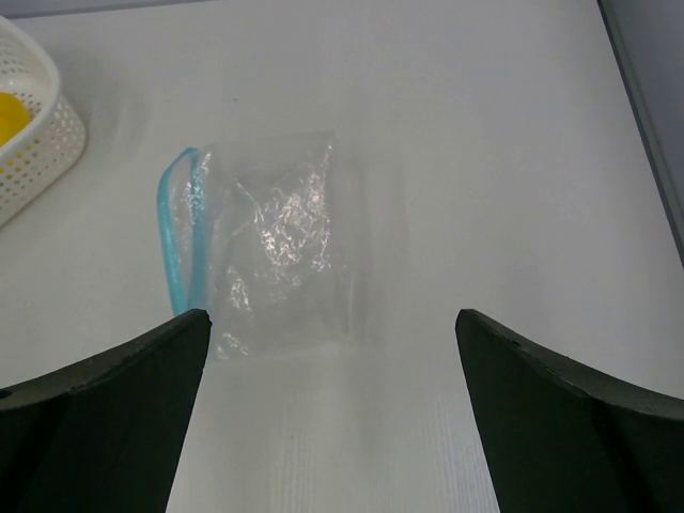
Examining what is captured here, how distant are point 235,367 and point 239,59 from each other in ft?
1.265

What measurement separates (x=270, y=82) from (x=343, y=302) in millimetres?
295

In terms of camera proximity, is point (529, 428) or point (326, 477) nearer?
point (529, 428)

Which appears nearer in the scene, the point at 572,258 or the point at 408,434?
the point at 408,434

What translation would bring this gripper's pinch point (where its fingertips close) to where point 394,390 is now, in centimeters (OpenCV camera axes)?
(5.1, 9.6, 22.3)

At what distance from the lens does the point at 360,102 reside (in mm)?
489

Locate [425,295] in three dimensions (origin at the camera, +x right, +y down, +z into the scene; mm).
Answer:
(80, 34, 400)

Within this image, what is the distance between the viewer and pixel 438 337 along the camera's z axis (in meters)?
0.385

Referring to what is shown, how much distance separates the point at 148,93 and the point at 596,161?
1.751 feet

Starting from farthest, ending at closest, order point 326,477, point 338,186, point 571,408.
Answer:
point 338,186 → point 326,477 → point 571,408

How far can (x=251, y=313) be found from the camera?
16.09 inches

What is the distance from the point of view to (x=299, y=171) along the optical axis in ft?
1.516

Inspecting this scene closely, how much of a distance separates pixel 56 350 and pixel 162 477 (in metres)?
0.388

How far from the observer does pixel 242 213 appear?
0.450 meters

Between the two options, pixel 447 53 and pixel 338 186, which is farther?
pixel 447 53

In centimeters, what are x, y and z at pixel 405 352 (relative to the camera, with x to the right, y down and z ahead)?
(5.8, 8.4, 38.3)

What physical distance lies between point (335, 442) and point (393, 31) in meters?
0.482

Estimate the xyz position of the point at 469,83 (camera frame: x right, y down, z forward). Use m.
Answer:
(0.149, -0.205, 0.484)

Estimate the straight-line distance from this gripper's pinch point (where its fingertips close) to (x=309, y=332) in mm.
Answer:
254

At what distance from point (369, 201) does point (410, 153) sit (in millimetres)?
74

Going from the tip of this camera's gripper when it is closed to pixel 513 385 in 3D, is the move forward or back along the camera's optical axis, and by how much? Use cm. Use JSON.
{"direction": "back", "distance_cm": 4.5}

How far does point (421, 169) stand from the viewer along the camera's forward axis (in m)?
0.449

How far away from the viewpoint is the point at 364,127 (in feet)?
1.560

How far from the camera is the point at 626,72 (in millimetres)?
472

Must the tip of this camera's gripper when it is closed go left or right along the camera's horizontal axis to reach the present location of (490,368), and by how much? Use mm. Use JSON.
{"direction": "right", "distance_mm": 46}

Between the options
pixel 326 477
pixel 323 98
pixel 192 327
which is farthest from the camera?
pixel 323 98

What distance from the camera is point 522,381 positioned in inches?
3.90
